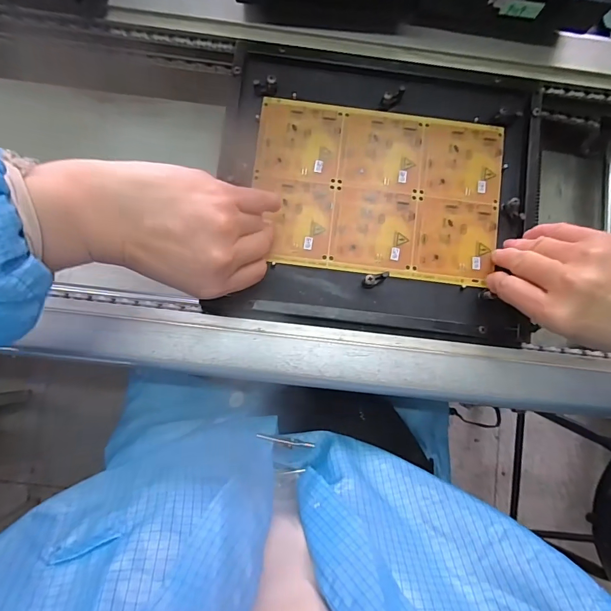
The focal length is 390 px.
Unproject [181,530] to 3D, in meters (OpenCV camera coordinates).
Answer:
(-0.070, 0.126, 0.221)

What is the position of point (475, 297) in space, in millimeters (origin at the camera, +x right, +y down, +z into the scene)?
(143, -7, 330)

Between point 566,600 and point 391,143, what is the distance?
0.330 m

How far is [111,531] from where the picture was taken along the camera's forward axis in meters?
0.217

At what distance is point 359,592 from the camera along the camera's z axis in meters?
0.214

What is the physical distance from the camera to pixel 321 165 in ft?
1.098

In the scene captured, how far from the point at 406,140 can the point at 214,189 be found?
193 mm

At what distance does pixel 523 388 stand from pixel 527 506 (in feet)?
3.067

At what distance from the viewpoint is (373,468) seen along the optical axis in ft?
1.038

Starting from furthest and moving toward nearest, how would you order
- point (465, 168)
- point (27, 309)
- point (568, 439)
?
point (568, 439)
point (465, 168)
point (27, 309)

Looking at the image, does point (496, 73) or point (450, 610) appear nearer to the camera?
point (450, 610)

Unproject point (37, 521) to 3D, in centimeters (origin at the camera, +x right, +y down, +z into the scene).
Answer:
(-15.4, 12.5, 22.6)

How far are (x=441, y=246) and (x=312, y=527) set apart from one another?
0.238m

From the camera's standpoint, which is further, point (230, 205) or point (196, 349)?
point (196, 349)

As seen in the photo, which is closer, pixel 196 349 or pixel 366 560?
pixel 366 560

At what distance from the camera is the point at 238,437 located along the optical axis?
1.046ft

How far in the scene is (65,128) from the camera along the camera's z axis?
446 millimetres

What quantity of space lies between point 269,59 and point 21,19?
0.220 m

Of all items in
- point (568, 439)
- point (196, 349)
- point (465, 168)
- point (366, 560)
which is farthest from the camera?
point (568, 439)

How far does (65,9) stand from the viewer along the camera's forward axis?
310 millimetres

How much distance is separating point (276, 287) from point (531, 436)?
1052 mm

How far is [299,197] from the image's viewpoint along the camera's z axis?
0.333 metres

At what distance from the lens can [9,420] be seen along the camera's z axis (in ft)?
3.202
